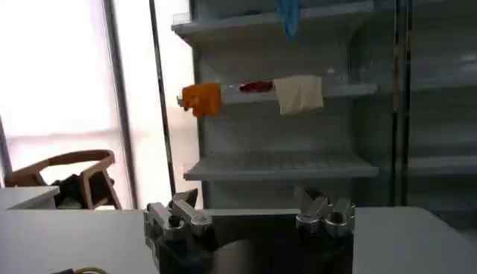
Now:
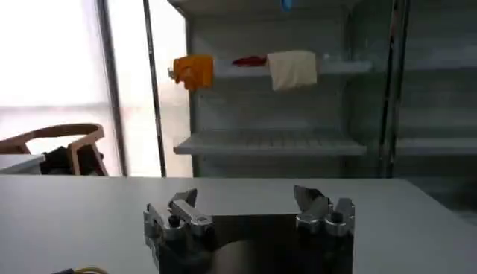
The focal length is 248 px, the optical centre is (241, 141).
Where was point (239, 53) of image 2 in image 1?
[246, 78]
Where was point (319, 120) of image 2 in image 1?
[327, 141]
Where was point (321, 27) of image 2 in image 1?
[324, 50]
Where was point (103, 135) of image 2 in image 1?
[114, 161]
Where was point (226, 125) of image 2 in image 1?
[235, 148]
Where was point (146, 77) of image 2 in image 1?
[155, 103]
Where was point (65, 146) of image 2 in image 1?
[78, 173]
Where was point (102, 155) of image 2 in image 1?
[113, 181]
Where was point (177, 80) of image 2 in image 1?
[185, 108]
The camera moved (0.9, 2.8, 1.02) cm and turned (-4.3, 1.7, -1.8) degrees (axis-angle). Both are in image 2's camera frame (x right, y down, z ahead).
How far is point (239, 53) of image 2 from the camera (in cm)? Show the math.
Same point in image 1: (246, 78)
Lens distortion: small
Without the rotation = (246, 78) rotated by (4.3, -1.7, 1.8) degrees = (241, 58)
Disparity in y = 58 - 53 = 5 px, too small to triangulate
Estimated depth ≈ 148.0 cm
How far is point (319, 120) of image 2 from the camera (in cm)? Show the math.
Same point in image 1: (327, 141)
Lens distortion: small
Without the rotation = (327, 141) rotated by (4.3, -1.7, 1.8) degrees = (319, 125)
Disparity in y = 125 - 120 = 5 px, too small to triangulate
Estimated depth ≈ 147.9 cm
